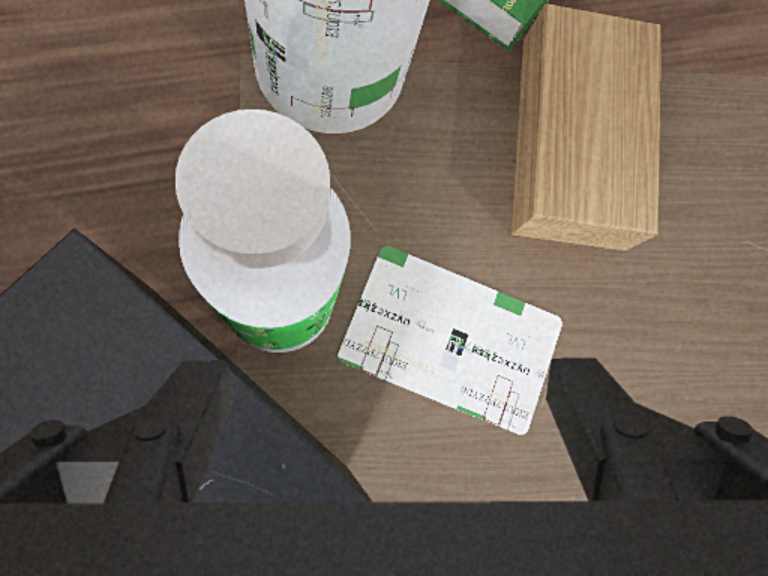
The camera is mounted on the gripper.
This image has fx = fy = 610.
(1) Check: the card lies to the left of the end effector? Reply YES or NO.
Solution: NO.
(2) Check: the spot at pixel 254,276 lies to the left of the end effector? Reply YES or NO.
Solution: YES.
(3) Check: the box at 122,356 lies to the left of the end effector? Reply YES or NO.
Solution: YES.
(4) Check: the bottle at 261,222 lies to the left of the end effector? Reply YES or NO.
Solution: YES.
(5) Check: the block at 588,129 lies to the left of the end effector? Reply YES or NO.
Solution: NO.
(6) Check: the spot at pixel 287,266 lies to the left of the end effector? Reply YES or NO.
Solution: YES.
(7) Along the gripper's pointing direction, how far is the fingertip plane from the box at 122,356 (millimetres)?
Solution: ~38 mm.
